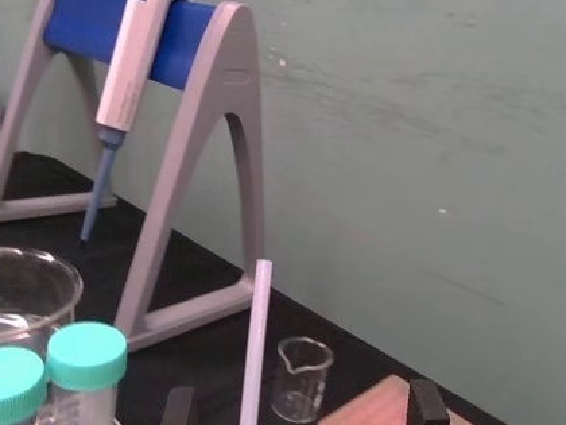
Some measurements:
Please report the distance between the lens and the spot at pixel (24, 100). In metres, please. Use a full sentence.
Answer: The range from the camera to the spot at pixel (24, 100) is 0.563 metres.
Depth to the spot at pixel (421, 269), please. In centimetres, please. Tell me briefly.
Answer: The spot at pixel (421, 269) sits 73.4 centimetres from the camera.
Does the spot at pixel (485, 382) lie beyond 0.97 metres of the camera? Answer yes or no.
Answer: no
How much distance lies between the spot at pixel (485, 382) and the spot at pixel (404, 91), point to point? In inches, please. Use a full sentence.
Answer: The vector from the spot at pixel (485, 382) to the spot at pixel (404, 91) has a length of 15.6 inches.
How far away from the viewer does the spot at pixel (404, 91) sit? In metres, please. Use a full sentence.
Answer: Measured from the camera, the spot at pixel (404, 91) is 0.704 metres away.
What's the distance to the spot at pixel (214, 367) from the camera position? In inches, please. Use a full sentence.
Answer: From the lens, the spot at pixel (214, 367) is about 16.7 inches away.
